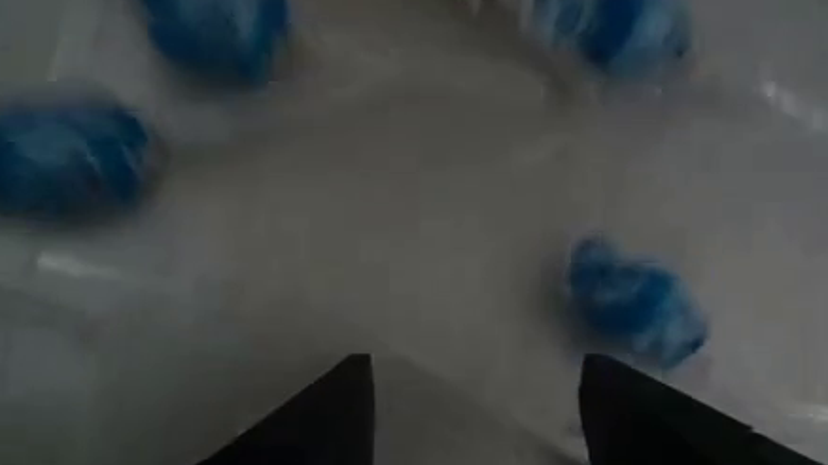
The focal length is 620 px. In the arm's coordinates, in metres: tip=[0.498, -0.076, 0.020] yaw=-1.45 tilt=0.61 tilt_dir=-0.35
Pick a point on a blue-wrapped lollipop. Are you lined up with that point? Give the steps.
Blue-wrapped lollipop: at (632, 301)
Going straight down, the gripper lands at: (447, 378)
Offset right in the image ~ 0.036 m
Offset up in the image ~ 0.016 m
Image right, in the arm's axes = (cos(yaw), sin(yaw)) = (cos(-1.45), sin(-1.45)) = (0.121, -0.993)
Image up, in the arm's axes = (-sin(yaw), cos(yaw)) = (0.993, 0.121)
Move = offset right * image right + offset up * image up = 0.036 * (0.121, -0.993) + 0.016 * (0.993, 0.121) = (0.020, -0.034) m
Goal = tip + move = (0.498, -0.076) + (0.020, -0.034) = (0.518, -0.110) m
Distance to move = sqrt(0.020**2 + (-0.034)**2) = 0.039 m
Lined up (within 0.02 m)? 0.039 >= 0.02, so no
